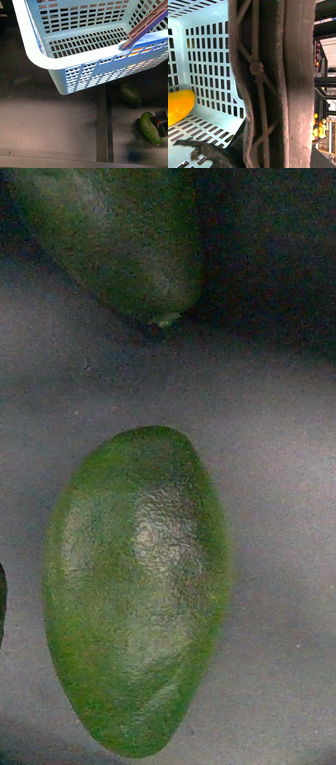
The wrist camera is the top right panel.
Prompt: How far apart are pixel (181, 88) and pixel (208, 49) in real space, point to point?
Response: Approx. 11.3 centimetres.

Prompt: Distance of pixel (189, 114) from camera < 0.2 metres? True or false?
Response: False.

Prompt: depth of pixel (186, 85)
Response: Approx. 32.4 centimetres.

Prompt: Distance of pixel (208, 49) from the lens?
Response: Approx. 28.3 centimetres.

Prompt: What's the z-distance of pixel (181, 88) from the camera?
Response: Approx. 32.0 centimetres.

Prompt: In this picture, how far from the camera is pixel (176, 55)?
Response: Approx. 30.0 centimetres.

